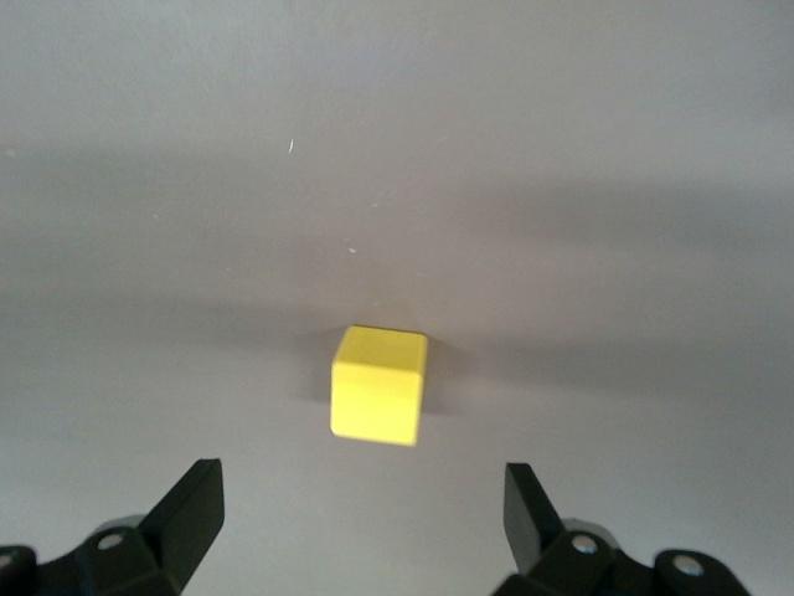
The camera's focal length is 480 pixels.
Measured across, the yellow block comes to 1.9 in.
